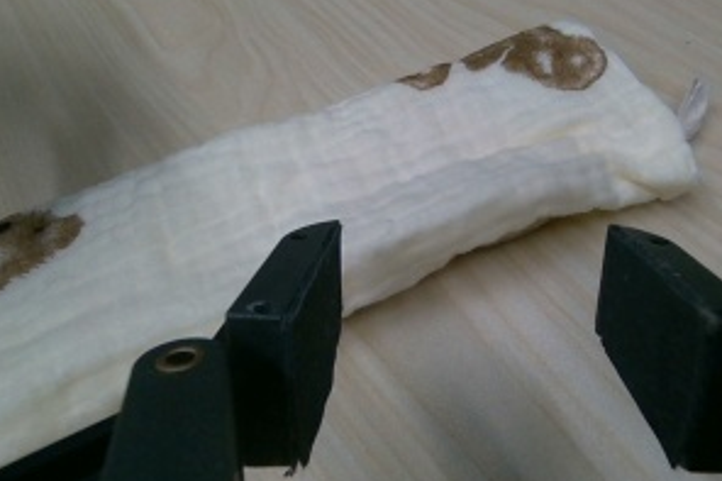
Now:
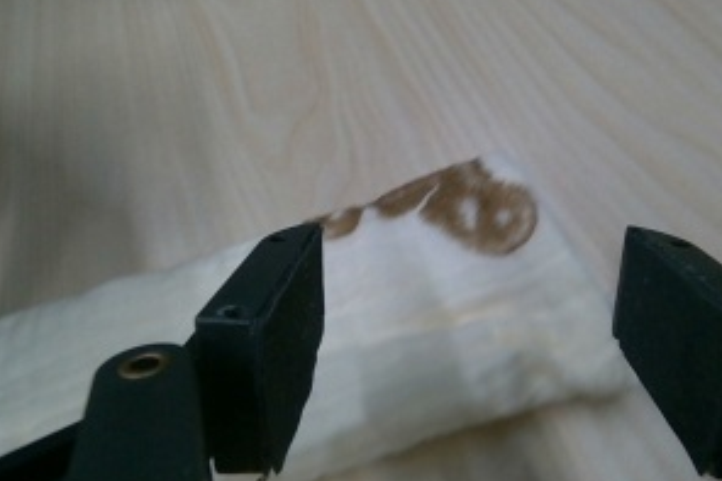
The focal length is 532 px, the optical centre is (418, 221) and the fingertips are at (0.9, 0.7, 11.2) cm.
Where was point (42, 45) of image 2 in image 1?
out of view
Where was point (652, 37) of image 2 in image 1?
out of view
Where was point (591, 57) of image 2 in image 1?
out of view
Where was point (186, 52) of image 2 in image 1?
[83, 16]
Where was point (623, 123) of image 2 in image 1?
[496, 5]
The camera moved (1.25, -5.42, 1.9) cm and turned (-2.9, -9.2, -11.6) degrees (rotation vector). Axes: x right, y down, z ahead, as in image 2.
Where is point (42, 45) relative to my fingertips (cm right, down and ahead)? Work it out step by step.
Match in image 1: out of view, so can't triangulate
Estimated depth ≈ 23.7 cm
Right of the camera ≈ -16.9 cm
Down from the camera ≈ -8.0 cm
From the fingertips = (right, down, depth) - fingertips = (-16.9, -8.0, 23.7) - (0.9, 0.7, 11.2) = (-17.8, -8.7, 12.5) cm
Would closing now pinch that exact spot? no
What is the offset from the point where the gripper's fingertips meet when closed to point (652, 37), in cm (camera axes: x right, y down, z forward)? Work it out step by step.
Match in image 1: out of view, so can't triangulate
Estimated depth ≈ 21.0 cm
Right of the camera = (x - centre x) × depth / focal length = (652 - 418) × 21.0 / 532 = 9.2 cm
Down from the camera = (y - centre y) × depth / focal length = (37 - 221) × 21.0 / 532 = -7.3 cm
From the fingertips = (right, down, depth) - fingertips = (9.2, -7.3, 21.0) - (0.9, 0.7, 11.2) = (8.3, -8.0, 9.8) cm
Would closing now pinch that exact spot? no
